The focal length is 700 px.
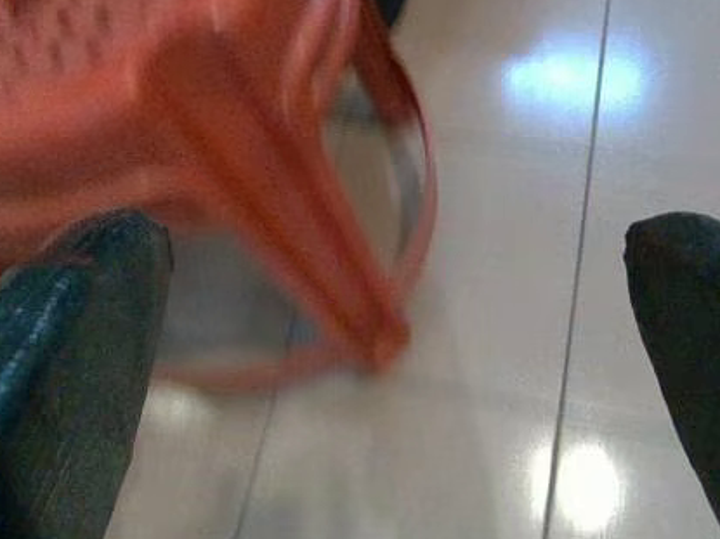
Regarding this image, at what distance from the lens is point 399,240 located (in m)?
0.719

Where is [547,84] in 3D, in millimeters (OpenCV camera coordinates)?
(207, -205, 750)

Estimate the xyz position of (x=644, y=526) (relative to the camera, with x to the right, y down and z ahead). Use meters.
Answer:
(0.242, 0.217, 0.600)

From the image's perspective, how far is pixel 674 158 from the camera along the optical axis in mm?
698

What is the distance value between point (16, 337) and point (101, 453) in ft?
0.060

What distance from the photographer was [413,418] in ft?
2.192

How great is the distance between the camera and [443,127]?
75.7 centimetres

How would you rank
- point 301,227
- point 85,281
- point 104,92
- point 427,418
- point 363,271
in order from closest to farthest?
1. point 85,281
2. point 104,92
3. point 301,227
4. point 363,271
5. point 427,418

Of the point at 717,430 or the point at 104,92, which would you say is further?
the point at 104,92

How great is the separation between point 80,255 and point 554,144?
0.704 metres

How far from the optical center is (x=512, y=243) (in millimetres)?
702

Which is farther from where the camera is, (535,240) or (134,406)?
(535,240)

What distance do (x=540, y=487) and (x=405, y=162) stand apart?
1.141ft

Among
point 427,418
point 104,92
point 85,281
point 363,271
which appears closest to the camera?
point 85,281

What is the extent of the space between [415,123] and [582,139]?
0.587 ft

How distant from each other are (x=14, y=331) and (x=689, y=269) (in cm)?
7.3

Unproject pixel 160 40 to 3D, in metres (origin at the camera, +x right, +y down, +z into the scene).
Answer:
(-0.083, -0.096, 0.290)

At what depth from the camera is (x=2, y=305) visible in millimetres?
70

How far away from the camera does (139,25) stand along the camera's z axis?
0.289 metres

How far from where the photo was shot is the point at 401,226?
2.369 ft

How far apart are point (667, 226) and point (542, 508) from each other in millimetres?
586

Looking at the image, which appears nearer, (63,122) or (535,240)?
(63,122)

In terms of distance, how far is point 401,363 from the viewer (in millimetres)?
686
